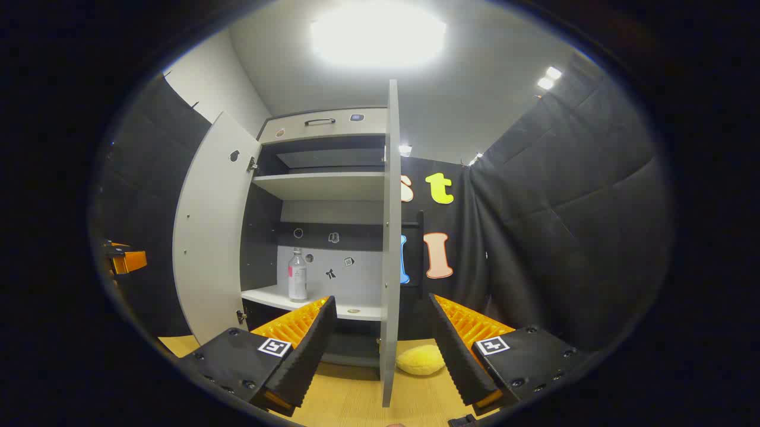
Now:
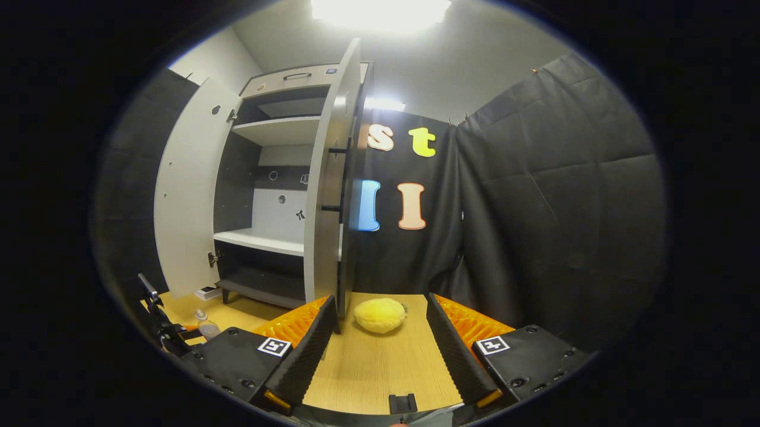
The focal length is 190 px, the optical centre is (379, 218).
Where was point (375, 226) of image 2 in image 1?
[406, 279]
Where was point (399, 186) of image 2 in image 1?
[423, 237]
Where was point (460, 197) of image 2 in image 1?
[483, 240]
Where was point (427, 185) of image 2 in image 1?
[450, 233]
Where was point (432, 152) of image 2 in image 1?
[450, 198]
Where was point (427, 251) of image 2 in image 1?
[456, 295]
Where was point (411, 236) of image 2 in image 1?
[440, 284]
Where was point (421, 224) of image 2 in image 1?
[448, 272]
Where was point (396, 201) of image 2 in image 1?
[423, 253]
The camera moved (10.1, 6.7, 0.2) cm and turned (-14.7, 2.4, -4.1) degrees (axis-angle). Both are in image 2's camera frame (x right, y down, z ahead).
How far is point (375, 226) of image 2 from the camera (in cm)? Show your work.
Match in image 1: (406, 279)
Lens distortion: too large to triangulate
Depth ≈ 94.9 cm
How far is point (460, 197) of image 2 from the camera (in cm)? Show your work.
Match in image 1: (483, 240)
Lens distortion: too large to triangulate
Depth ≈ 108.6 cm
